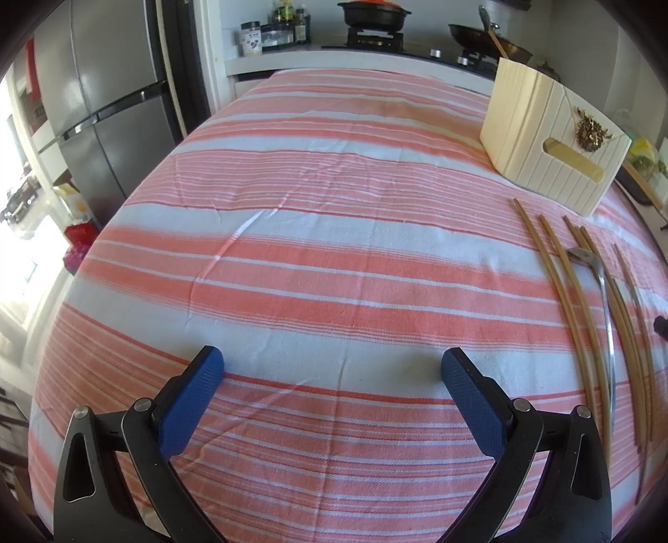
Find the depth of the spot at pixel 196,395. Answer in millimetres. Roughly 79 millimetres from the viewpoint.
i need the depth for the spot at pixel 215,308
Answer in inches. Approximately 4.8 inches.
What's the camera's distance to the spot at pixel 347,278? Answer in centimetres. Roughly 13.4 centimetres.
